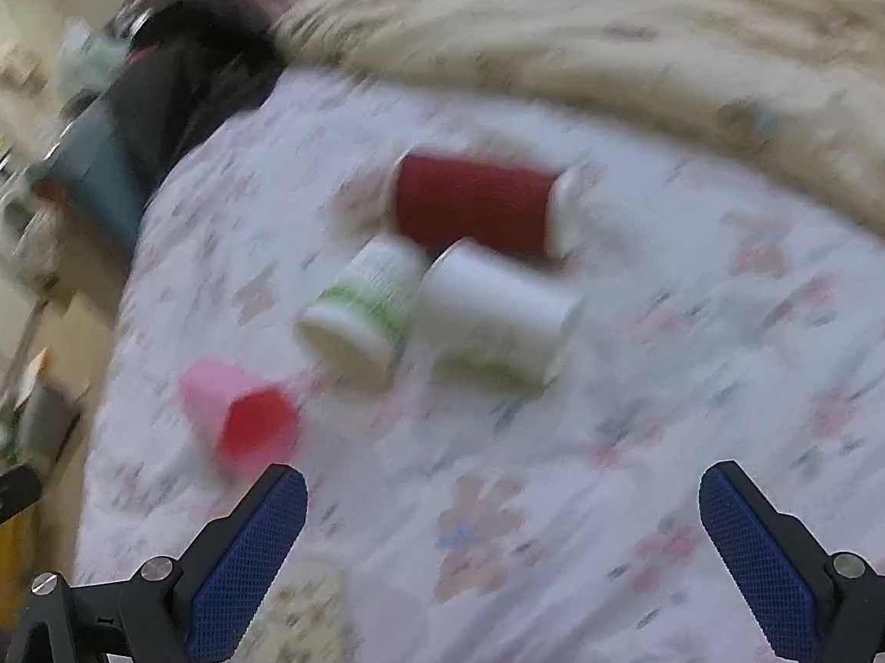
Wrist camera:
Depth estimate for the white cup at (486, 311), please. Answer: 257 mm
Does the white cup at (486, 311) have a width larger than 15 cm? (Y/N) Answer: N
